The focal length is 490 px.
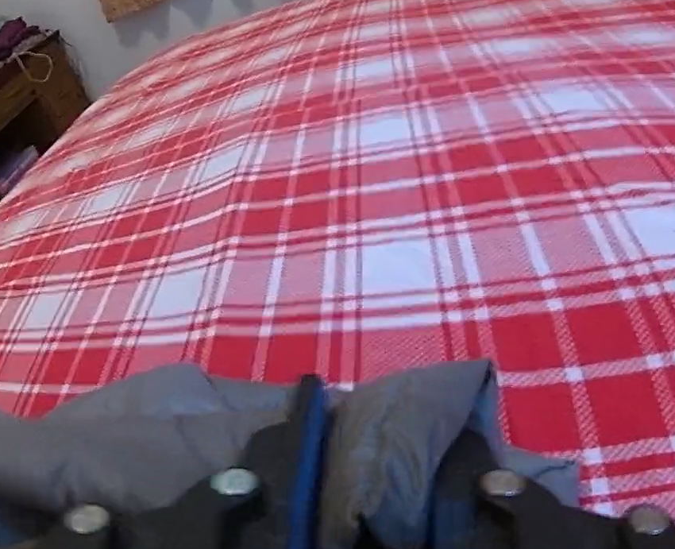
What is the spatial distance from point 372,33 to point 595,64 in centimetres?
36.6

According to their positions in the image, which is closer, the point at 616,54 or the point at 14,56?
the point at 616,54

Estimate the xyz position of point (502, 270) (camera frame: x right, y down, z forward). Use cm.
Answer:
(9.2, -0.2, 26.2)

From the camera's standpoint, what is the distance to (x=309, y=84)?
56.8 cm

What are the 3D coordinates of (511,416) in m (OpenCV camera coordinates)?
(0.076, 0.063, 0.199)

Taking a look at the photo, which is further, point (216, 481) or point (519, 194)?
point (519, 194)

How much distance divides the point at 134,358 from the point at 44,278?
21.2cm

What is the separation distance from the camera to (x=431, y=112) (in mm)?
422

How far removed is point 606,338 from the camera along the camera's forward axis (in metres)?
0.21

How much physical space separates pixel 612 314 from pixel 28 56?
2340 mm

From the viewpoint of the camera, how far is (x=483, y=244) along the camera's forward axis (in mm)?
282

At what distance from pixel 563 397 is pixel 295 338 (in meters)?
0.15

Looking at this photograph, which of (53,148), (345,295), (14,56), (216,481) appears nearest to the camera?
(216,481)

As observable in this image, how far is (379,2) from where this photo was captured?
816 mm

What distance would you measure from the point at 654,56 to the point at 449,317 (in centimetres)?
39.2

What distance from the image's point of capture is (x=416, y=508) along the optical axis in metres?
0.08

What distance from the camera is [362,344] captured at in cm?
25.8

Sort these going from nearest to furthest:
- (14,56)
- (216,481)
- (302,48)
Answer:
1. (216,481)
2. (302,48)
3. (14,56)

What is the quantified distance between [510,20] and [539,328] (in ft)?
1.71

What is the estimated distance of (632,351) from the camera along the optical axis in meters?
0.20

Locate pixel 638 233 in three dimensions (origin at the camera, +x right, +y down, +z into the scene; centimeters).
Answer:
(17.6, -2.4, 24.5)

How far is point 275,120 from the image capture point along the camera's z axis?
51.5cm

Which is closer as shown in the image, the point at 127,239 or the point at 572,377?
the point at 572,377
